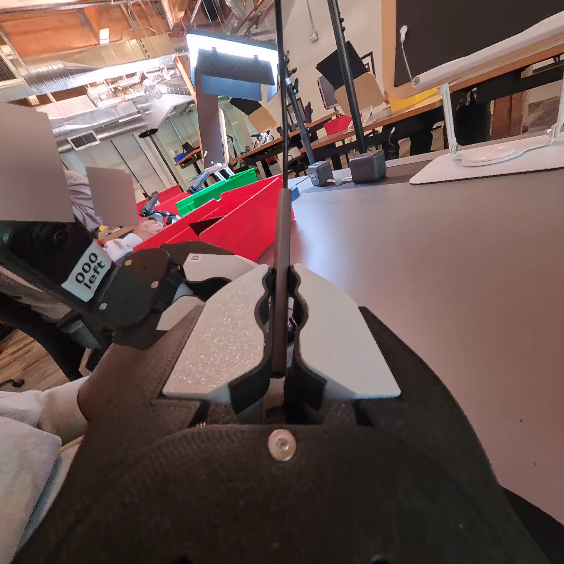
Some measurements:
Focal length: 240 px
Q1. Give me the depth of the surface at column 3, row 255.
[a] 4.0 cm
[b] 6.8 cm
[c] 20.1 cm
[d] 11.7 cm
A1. [d]

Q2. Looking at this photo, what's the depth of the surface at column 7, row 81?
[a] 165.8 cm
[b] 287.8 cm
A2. [b]

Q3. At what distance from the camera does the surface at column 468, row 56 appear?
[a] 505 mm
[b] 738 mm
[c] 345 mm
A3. [c]

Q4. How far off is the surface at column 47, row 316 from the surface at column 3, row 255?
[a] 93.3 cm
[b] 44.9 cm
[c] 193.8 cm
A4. [a]

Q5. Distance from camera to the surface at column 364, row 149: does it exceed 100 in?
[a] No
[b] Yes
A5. [a]

